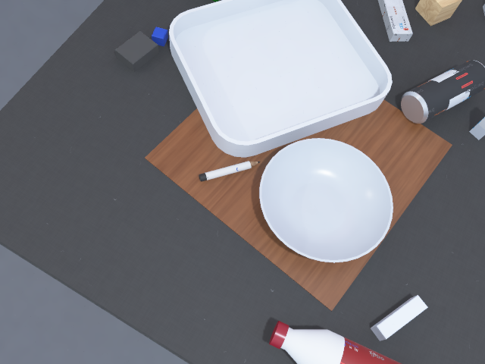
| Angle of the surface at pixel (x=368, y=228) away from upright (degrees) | 46° |
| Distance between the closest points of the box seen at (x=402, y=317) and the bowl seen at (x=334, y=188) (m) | 0.079 meters |
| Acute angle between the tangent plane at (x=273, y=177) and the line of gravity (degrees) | 42° |
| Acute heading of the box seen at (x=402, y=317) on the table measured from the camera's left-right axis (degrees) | 34° |
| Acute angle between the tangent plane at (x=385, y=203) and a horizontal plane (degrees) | 59° |
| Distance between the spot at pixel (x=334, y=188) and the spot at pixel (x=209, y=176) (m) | 0.182 meters |
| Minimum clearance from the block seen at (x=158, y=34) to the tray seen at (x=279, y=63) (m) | 0.007 meters |
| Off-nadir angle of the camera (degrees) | 25° |
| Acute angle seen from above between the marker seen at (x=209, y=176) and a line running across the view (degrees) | 19° |
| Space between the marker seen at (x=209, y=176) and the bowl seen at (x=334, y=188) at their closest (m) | 0.033 meters |
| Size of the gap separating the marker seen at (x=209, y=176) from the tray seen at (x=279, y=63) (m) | 0.010 meters |
